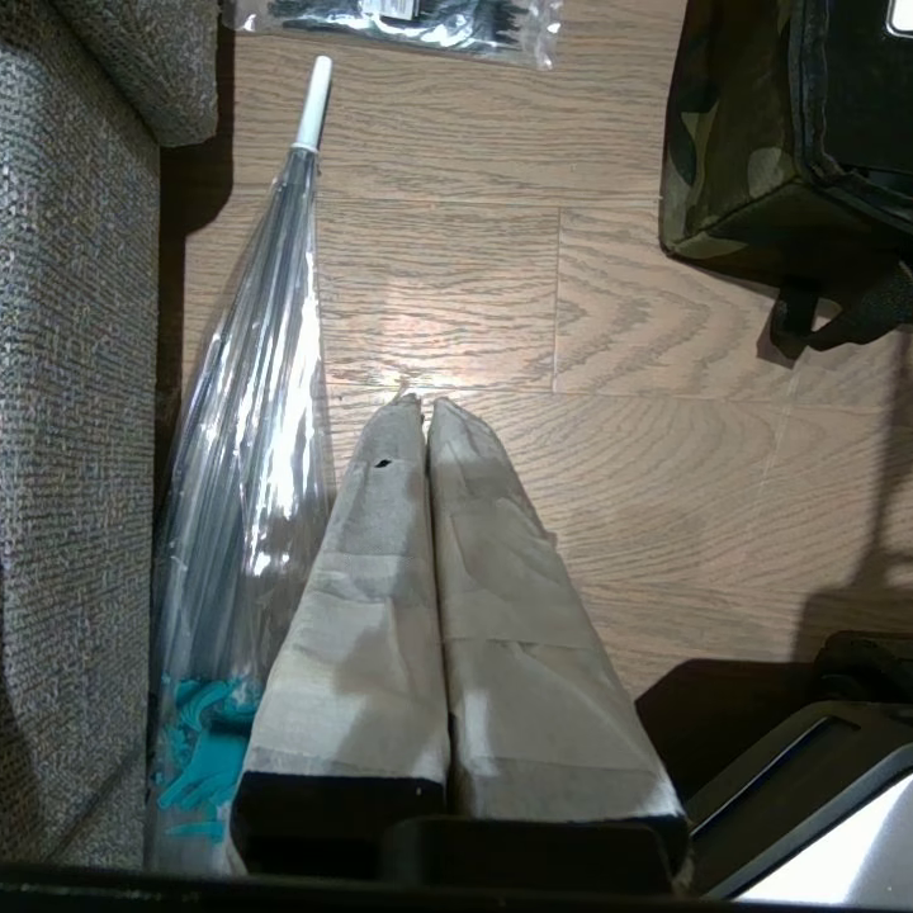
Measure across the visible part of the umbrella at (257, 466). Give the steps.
Actual size ≈ 10.3 cm
Endpoints: (175, 451), (326, 479)
Size in pixels = √((326 - 175)² + (479 - 451)²) = 154 px
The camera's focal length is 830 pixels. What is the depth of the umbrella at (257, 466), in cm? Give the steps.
Depth = focal length · actual size / size in pixels = 830 · 10.3 / 154 = 55.5 cm
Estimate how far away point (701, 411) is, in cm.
58.8
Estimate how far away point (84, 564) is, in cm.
35.4
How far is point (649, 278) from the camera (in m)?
0.59
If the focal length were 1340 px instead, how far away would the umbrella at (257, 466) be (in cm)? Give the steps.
Depth = focal length · actual size / size in pixels = 1340 · 10.3 / 154 = 89.6 cm
